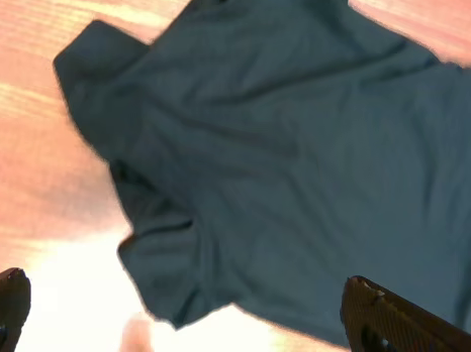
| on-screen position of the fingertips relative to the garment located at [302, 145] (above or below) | below |
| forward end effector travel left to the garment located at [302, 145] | 30.4cm |
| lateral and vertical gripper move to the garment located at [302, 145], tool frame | 14.0cm right; 7.7cm down |
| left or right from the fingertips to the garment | right |
